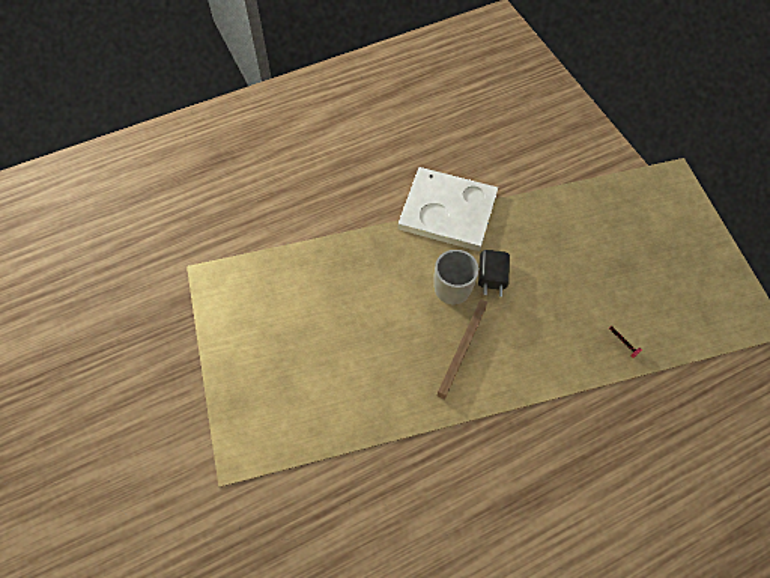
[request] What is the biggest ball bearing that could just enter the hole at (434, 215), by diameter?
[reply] 4.0 cm
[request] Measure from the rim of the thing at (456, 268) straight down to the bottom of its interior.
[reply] 4.8 cm
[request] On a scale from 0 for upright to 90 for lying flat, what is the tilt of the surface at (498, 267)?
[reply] 87 deg
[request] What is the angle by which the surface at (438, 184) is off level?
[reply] 2 deg
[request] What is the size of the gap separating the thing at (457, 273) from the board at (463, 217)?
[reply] 3.8 cm
